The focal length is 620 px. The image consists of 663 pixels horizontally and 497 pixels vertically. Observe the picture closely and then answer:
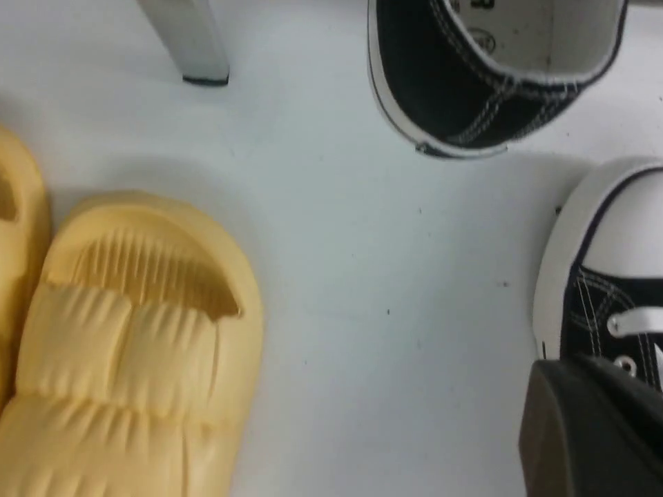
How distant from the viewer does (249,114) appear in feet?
1.02

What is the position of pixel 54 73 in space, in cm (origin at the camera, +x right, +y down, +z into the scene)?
(-13.5, -8.5, 30.4)

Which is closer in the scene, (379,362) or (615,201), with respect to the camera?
(615,201)

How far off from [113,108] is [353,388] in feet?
0.60

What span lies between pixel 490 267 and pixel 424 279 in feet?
0.12

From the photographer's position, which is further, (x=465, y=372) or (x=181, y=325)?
(x=465, y=372)

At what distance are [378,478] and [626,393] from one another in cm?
23.8

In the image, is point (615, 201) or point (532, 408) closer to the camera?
point (532, 408)

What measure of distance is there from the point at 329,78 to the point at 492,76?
0.535ft

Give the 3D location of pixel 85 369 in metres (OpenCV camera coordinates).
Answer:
(-0.100, 0.049, 0.253)

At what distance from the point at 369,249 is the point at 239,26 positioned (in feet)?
0.42

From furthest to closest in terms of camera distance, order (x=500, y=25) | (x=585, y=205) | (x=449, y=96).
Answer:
(x=585, y=205) > (x=500, y=25) > (x=449, y=96)

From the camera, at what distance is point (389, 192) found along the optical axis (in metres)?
0.32

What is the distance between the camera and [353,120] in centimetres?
31.5

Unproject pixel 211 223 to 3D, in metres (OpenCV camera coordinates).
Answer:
(-0.056, -0.011, 0.289)

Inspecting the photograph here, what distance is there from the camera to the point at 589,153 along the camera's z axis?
0.32 metres

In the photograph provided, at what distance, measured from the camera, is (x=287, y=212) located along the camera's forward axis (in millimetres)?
314

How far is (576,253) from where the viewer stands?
0.917 feet

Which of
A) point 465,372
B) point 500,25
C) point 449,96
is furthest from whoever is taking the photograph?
point 465,372

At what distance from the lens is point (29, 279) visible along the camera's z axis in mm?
283

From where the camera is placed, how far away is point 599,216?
0.911 ft

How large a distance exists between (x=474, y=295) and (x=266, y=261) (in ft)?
0.35

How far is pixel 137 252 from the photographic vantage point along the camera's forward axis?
0.29 meters
